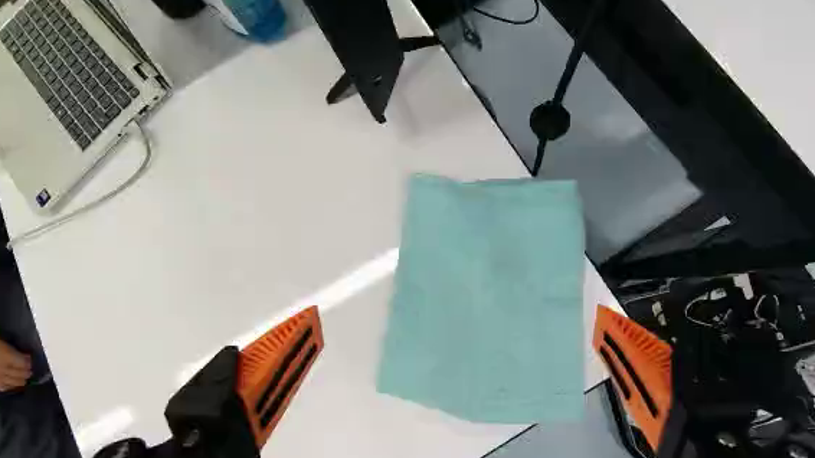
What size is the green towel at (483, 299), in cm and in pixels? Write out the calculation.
Actual size ~ 24.1 cm
Opposite edges: (479, 421), (488, 182)
Apparent size = sqrt((488 - 479)**2 + (421 - 182)**2) = 239 px
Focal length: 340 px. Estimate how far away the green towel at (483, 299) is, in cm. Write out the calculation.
Depth = focal length * actual size / apparent size = 340 * 24.1 / 239 = 34.3 cm
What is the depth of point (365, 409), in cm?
35.3
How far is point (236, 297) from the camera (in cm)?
38.0
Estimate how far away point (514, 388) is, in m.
0.332
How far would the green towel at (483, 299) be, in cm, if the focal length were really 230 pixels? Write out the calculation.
Depth = focal length * actual size / apparent size = 230 * 24.1 / 239 = 23.2 cm
